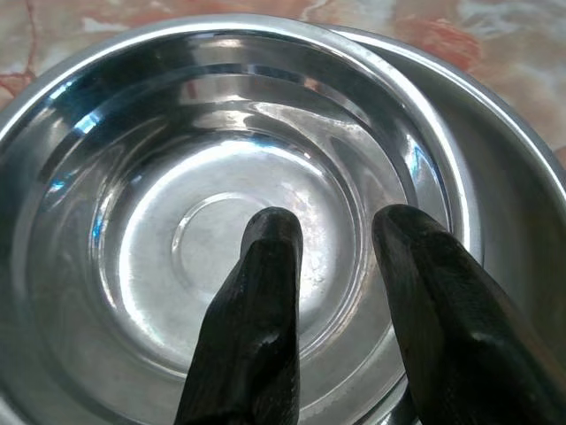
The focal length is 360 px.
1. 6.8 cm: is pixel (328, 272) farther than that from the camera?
Yes.
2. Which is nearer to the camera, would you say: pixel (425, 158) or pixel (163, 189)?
pixel (425, 158)
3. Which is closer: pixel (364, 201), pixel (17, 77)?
pixel (364, 201)
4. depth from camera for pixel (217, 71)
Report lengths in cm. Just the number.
13.4
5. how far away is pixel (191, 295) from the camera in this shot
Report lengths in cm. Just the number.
13.6
